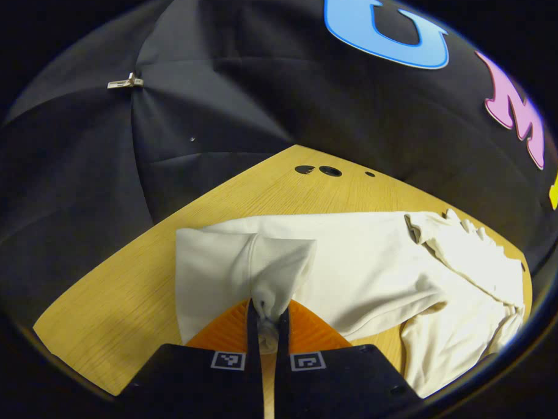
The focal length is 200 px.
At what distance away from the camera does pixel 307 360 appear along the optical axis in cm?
5.6

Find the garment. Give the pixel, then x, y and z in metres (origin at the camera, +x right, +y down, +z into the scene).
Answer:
(345, 267), at (0.073, 0.071, 0.196)

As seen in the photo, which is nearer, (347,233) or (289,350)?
(289,350)

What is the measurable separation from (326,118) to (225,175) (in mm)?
337

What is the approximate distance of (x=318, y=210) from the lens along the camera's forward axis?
0.958 ft

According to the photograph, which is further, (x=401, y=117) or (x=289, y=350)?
(x=401, y=117)

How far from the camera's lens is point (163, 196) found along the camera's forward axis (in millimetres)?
502

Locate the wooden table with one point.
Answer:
[112, 309]

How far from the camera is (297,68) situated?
1.136ft

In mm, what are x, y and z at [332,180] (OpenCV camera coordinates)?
(109, -68, 386)

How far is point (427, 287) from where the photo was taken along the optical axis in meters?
0.160

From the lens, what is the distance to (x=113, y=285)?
0.421 ft

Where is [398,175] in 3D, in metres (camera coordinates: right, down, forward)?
(0.330, -0.108, 0.464)

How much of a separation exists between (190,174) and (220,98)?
260 mm

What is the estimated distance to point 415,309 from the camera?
0.134 metres

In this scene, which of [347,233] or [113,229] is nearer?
[347,233]

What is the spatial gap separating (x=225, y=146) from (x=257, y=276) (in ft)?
1.520

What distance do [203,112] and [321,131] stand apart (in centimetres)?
31.6

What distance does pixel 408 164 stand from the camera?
423 millimetres
